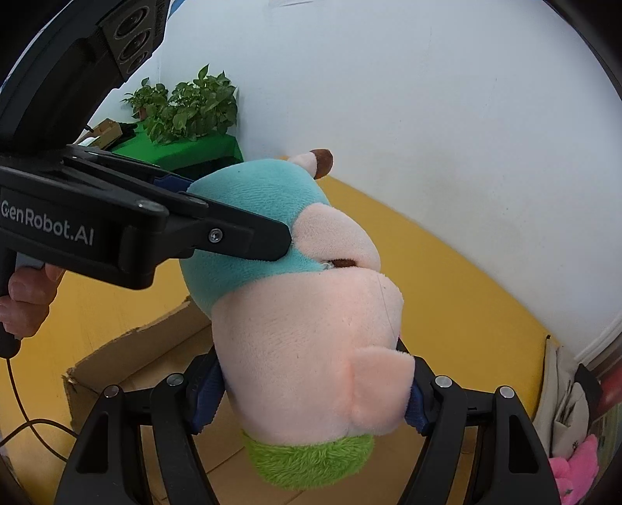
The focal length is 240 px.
Please tell me the depth of the point at (436, 224) as seen from the camera. Tell me briefly.
Somewhere near 60.2 centimetres.
From the camera, how far is the point at (364, 417)? Tell me briefly.
Roughly 7.7 centimetres.
how far between the point at (327, 123) and the point at (436, 224)
Tell me briefly.
Roughly 46.5 centimetres in a straight line.
I'd like the distance from the camera to the point at (437, 157). Tell me briefly.
About 50.9 centimetres from the camera.
How far does the camera sit from the point at (284, 113)? Tell me briefly.
About 75.6 centimetres from the camera.
Does the point at (352, 157) or the point at (406, 258) sit farther from the camera? Tell me briefly.
The point at (352, 157) is farther.
